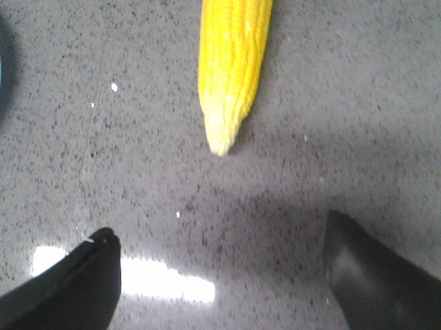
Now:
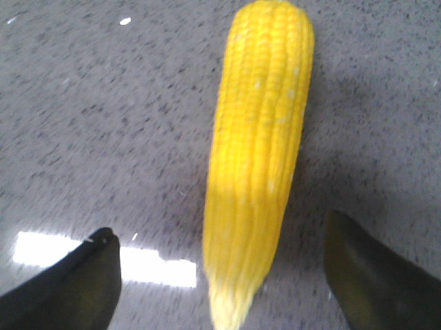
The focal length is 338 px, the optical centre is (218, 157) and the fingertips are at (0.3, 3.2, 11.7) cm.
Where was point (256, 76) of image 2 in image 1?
out of view
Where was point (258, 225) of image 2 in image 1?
[239, 55]
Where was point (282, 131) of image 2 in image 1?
out of view
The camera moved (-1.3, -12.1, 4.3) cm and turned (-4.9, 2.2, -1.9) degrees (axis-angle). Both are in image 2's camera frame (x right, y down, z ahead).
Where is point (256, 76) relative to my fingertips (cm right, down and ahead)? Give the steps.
In image 1: out of view, so can't triangulate
Depth by eye: about 17.9 cm
Right of the camera = (x - centre x) * depth / focal length = (256 - 218) * 17.9 / 338 = 2.0 cm
Down from the camera = (y - centre y) * depth / focal length = (76 - 157) * 17.9 / 338 = -4.3 cm
Offset = (right, down, depth) - fingertips = (2.0, -4.3, 17.9) - (0.3, 3.2, 11.7) = (1.7, -7.5, 6.2) cm
Would the fingertips close on that exact spot? no
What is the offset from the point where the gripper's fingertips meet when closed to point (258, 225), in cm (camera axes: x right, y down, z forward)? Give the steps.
In image 1: (239, 55)
Lens distortion: small
With the camera's turn undone = (239, 55) rotated by (4.9, -2.2, 1.9) degrees = (230, 23)
Shift in y = 23 - 225 = -202 px
Pixels from centre = 23 - 157 = -134 px
Depth = (focal length * move down - pixels from centre * move ahead) / shift = (338 * (-12.1) - (-134) * 4.3) / (-202) = (-4089.8 - (-576.2)) / (-202) = -3513.6 / (-202) = 17.4 cm
Right of the camera = (x - centre x) * depth / focal length = (258 - 218) * 17.4 / 338 = 2.1 cm
Down from the camera = (y - centre y) * depth / focal length = (225 - 157) * 17.4 / 338 = 3.5 cm
Offset = (right, down, depth) - fingertips = (2.1, 3.5, 17.4) - (0.3, 3.2, 11.7) = (1.8, 0.3, 5.7) cm
Would the fingertips close on that exact spot? no
